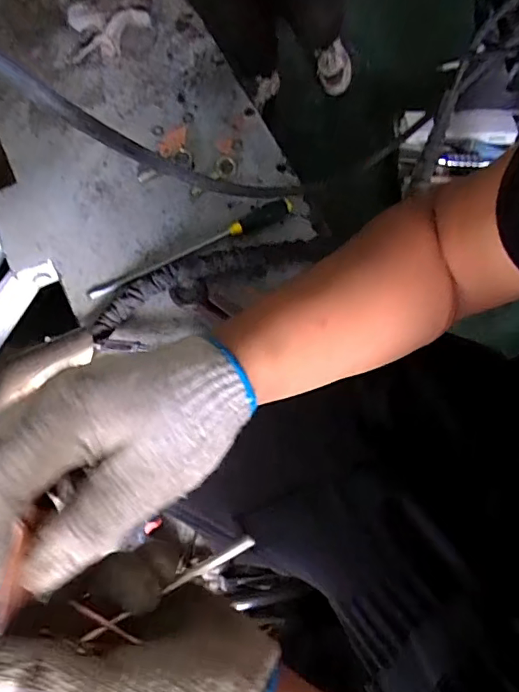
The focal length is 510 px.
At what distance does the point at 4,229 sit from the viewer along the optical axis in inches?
38.61

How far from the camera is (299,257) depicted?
36.89 inches

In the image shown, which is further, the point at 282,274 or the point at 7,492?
the point at 282,274

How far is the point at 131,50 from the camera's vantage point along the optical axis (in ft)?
3.543

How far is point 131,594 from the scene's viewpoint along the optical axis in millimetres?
268

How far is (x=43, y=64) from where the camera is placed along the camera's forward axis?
1.074 metres

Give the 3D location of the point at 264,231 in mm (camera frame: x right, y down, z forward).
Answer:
(10, -217, 971)

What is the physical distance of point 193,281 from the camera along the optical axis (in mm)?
919

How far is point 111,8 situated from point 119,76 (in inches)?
6.76

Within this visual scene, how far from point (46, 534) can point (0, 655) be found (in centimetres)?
6.5

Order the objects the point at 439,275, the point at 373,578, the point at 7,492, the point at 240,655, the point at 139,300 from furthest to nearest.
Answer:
the point at 139,300 → the point at 373,578 → the point at 439,275 → the point at 240,655 → the point at 7,492

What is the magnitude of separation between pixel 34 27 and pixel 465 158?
1177 mm

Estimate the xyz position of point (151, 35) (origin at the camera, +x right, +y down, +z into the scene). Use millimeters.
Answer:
(-232, -667, 1098)

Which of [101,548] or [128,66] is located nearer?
[101,548]

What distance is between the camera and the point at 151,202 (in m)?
0.993

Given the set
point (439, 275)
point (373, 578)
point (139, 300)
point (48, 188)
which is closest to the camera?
point (439, 275)

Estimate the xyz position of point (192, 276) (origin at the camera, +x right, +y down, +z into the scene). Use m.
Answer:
(-0.119, -0.125, 0.913)

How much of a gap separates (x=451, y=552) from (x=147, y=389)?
0.286m

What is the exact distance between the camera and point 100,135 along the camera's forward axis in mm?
542

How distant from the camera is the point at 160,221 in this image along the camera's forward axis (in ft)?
3.208

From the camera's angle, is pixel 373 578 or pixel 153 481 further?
pixel 373 578

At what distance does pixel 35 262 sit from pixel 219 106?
493 mm

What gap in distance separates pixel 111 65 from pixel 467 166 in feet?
3.315
